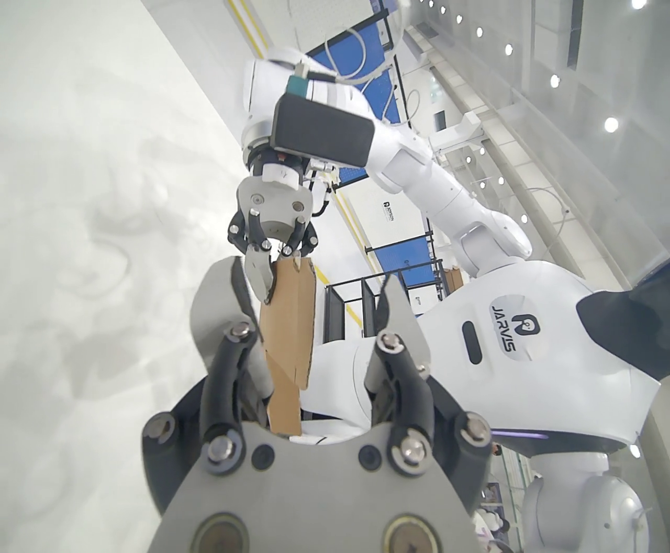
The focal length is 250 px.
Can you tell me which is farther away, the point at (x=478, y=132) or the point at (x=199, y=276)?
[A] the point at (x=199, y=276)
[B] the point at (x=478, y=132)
B
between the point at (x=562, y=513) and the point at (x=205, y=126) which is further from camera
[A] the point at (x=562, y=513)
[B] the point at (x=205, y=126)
B
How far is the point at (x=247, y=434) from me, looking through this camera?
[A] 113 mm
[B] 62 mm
B
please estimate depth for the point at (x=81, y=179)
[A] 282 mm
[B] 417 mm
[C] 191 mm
A
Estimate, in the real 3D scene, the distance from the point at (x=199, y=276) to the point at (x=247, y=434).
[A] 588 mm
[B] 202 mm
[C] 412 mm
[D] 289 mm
C
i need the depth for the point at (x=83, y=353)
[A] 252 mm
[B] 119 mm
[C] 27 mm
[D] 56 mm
A
